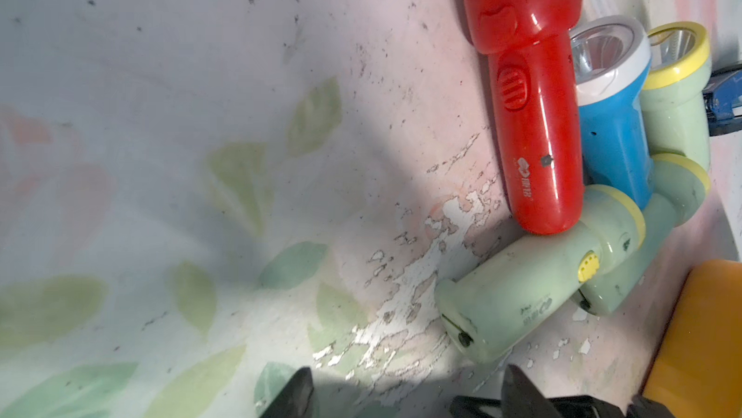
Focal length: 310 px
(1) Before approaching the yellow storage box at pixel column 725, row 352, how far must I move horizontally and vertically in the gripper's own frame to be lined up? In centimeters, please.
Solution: 29.6 centimeters to the right, 16.7 centimeters down
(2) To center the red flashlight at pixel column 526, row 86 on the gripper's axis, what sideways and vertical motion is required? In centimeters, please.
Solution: 4.9 centimeters to the right, 6.6 centimeters up
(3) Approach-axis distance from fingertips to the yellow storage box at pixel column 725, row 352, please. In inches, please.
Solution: around 5.3 inches
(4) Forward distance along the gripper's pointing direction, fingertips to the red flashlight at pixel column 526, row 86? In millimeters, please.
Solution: around 72 millimeters
